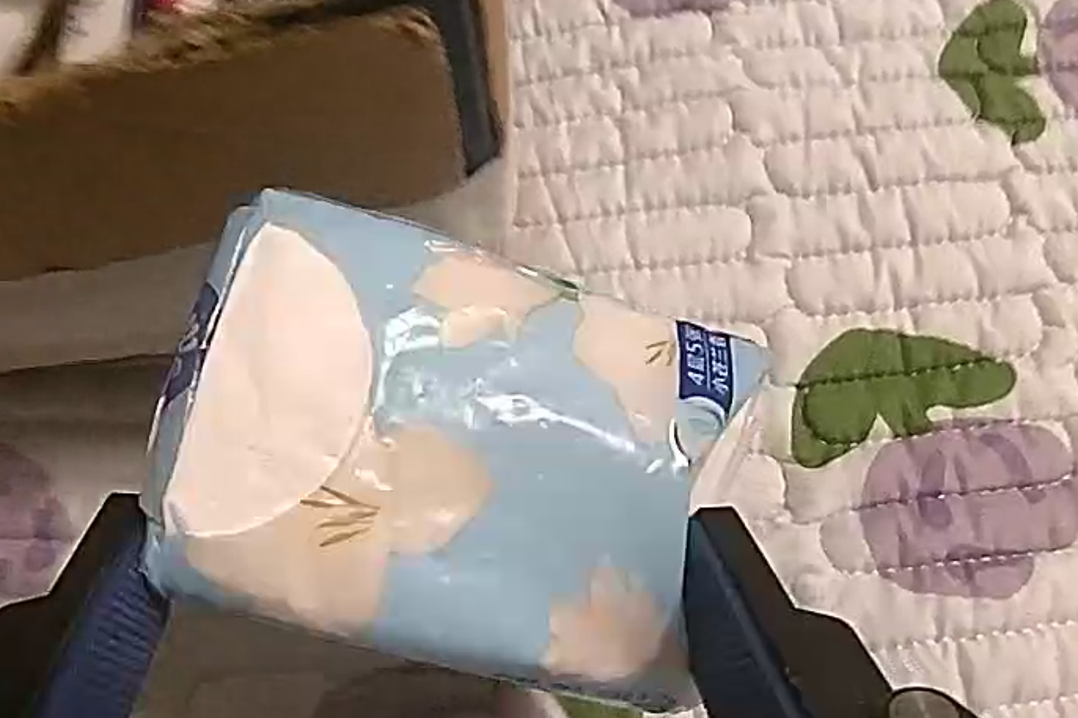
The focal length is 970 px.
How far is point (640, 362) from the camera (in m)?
0.11
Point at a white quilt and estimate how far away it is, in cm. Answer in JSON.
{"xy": [976, 186], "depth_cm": 19.6}
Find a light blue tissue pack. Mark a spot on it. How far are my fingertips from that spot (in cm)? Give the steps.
Where the fingertips would meet: pixel (430, 531), depth ≈ 12.9 cm
Light blue tissue pack: pixel (442, 468), depth ≈ 10.3 cm
Ahead = object depth − fingertip depth = 10.3 − 12.9 = -2.6 cm
Right of the fingertips ≈ 0.1 cm
Down from the fingertips ≈ -1.5 cm
Straight-line distance = √(ahead² + right² + down²) = √((-2.6)² + 0.1² + (-1.5)²) = 3.0 cm
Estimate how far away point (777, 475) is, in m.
0.18
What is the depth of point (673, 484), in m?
0.11
